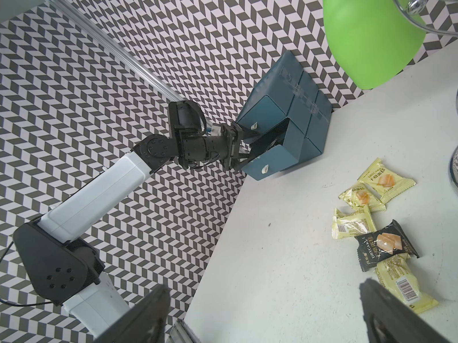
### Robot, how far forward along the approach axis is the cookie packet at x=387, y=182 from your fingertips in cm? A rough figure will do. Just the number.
23

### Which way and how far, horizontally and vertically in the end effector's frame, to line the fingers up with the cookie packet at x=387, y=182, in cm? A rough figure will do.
22 right; 6 down

